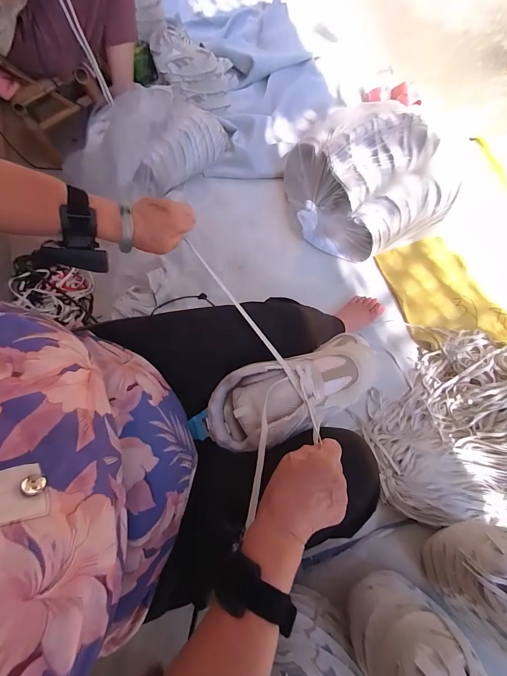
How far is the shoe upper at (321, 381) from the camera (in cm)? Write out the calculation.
Edges: (206, 423), (376, 366)
Physical size ≈ 24.9 cm
Size in pixels = √((376 − 206)² + (423 − 366)²) = 179 px
Focal length ≈ 300 px
Distance = focal length × physical size / size in pixels = 300 × 24.9 / 179 = 41.7 cm
